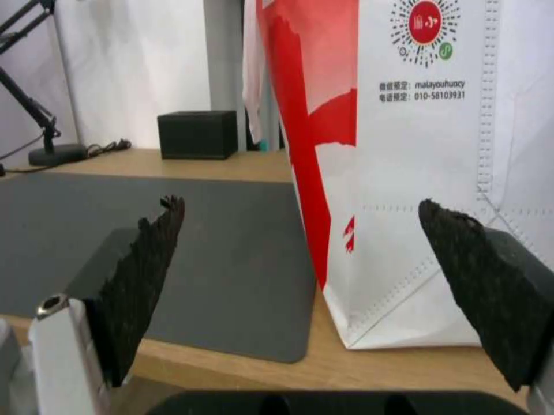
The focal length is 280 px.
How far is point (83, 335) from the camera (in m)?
0.070
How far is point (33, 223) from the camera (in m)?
0.504
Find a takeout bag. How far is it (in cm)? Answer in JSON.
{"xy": [412, 101], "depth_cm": 21.3}
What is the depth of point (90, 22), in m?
0.919
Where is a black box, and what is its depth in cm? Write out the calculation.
Position in the image: (191, 134)
Edges: (159, 135), (237, 134)
Size in pixels = √((237 − 159)² + (135 − 134)²) = 78 px
Real size ≈ 22.3 cm
Distance = focal length × real size / size in pixels = 280 × 22.3 / 78 = 80.1 cm
